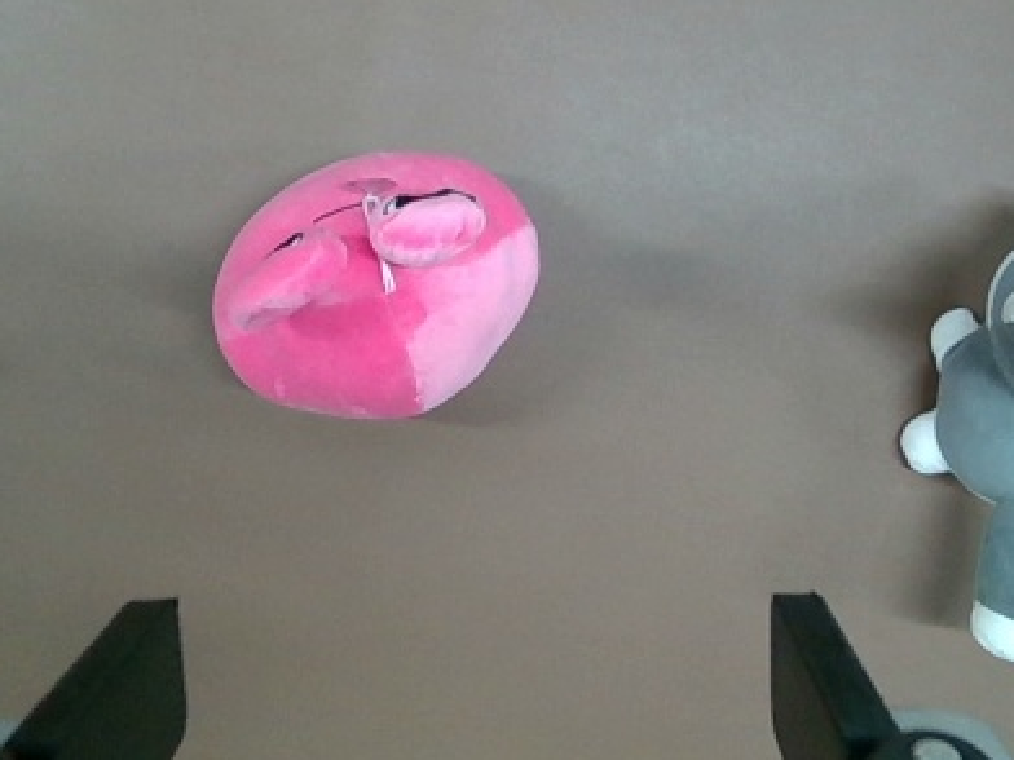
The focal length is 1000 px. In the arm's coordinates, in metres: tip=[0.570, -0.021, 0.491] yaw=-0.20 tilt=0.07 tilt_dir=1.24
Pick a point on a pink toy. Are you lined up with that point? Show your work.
Pink toy: at (378, 280)
Spot straight below the gripper: (512, 315)
Gap right in the image ≈ -0.066 m
Gap up in the image ≈ 0.027 m
Image right, in the arm's axes = (cos(yaw), sin(yaw)) = (cos(-0.20), sin(-0.20)) = (0.980, -0.199)
Image up, in the arm's axes = (-sin(yaw), cos(yaw)) = (0.199, 0.980)
Move = gap right × image right + gap up × image up = -0.066 × (0.980, -0.199) + 0.027 × (0.199, 0.980) = (-0.059, 0.040) m
Target = tip + move = (0.570, -0.021) + (-0.059, 0.040) = (0.511, 0.019) m
Length of the move = √((-0.059)² + 0.040²) = 0.071 m
Lined up (within 0.02 m)? 0.071 ≥ 0.02, so no
